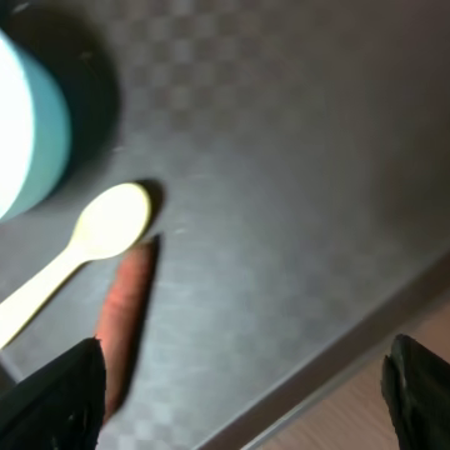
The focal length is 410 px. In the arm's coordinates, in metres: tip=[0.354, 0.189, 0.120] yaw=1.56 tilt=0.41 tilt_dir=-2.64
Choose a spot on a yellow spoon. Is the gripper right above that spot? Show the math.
Yellow spoon: at (113, 219)
Spot straight below the gripper: (289, 272)
Offset right in the image ≈ -0.101 m
Offset up in the image ≈ 0.027 m
Image right, in the arm's axes = (cos(yaw), sin(yaw)) = (cos(1.56), sin(1.56)) = (0.011, 1.000)
Image up, in the arm's axes = (-sin(yaw), cos(yaw)) = (-1.000, 0.011)
Move = offset right · image right + offset up · image up = -0.101 · (0.011, 1.000) + 0.027 · (-1.000, 0.011) = (-0.028, -0.101) m
Target = tip + move = (0.354, 0.189) + (-0.028, -0.101) = (0.326, 0.088) m
Distance to move = √((-0.028)² + (-0.101)²) = 0.105 m
Lined up (within 0.02 m)? 0.105 ≥ 0.02, so no
